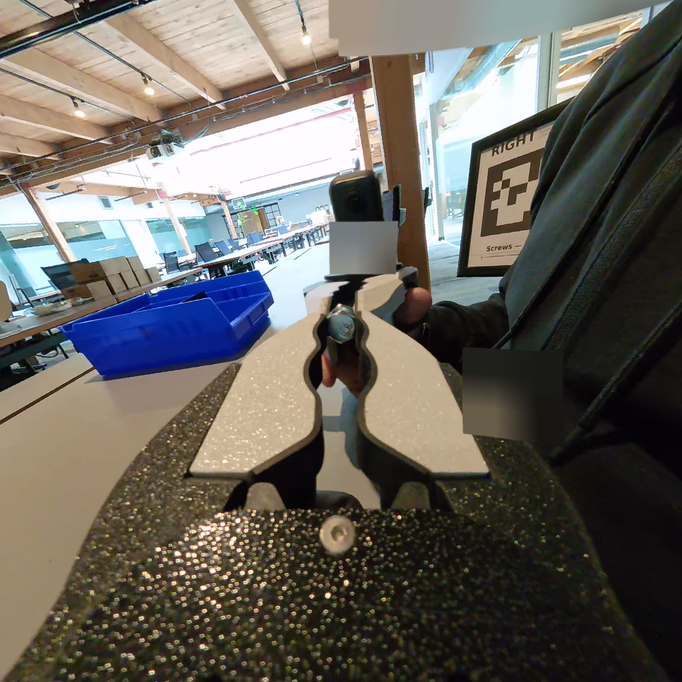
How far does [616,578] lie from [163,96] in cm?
720.1

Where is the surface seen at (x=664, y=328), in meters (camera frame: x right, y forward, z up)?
(0.121, 0.107, 0.005)

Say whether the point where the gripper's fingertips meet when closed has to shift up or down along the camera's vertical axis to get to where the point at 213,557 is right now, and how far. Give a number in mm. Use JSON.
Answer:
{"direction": "down", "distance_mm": 45}

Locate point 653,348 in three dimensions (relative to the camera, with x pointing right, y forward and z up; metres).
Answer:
(0.119, 0.109, -0.003)

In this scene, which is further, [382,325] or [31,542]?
[31,542]

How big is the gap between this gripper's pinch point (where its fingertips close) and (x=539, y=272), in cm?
16.4

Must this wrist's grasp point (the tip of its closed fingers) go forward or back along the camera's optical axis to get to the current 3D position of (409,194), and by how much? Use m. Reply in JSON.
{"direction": "forward", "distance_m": 1.430}

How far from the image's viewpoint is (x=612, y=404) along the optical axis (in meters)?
0.122

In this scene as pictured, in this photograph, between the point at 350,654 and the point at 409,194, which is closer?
the point at 350,654

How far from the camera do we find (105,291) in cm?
230.2

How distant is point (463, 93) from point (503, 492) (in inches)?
210.14

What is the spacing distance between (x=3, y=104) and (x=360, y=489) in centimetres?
687.9

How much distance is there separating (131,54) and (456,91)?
448.1cm

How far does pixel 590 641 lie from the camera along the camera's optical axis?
0.131 feet

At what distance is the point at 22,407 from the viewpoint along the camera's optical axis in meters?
0.460

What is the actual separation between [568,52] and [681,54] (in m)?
4.979

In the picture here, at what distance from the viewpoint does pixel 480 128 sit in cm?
346.8

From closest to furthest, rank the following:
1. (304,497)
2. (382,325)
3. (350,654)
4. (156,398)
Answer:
(350,654) < (382,325) < (304,497) < (156,398)

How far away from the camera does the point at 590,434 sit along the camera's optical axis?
0.422 feet

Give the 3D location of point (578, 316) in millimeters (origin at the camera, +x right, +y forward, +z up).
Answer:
(121, 146, 12)

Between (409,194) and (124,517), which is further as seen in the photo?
(409,194)

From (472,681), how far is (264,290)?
638 millimetres

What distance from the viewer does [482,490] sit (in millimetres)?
61

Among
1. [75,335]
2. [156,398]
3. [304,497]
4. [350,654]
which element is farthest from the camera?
[75,335]

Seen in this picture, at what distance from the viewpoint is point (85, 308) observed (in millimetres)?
1855

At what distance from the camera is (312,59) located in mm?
4853

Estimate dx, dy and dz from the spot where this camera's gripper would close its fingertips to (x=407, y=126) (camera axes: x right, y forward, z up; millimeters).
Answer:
(335, 1303, 1073)
